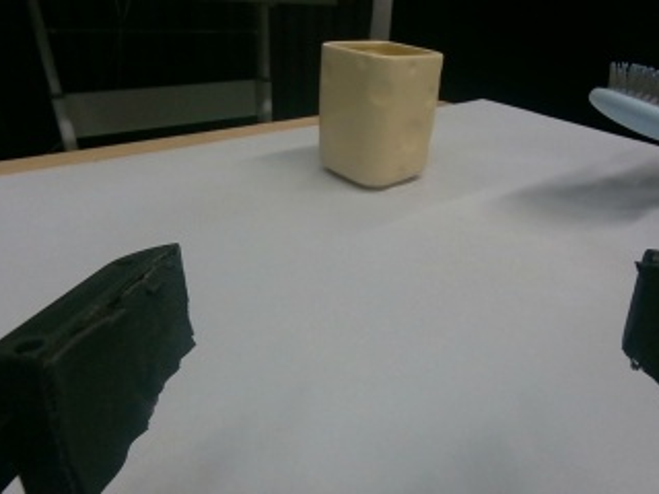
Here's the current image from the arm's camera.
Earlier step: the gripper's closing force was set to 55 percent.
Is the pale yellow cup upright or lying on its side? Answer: Upright
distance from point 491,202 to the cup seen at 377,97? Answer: 13.5 cm.
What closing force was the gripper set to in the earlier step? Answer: 55 percent
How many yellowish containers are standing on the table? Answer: There is one yellowish container on the table.
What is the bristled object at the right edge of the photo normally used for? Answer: Brushing hair
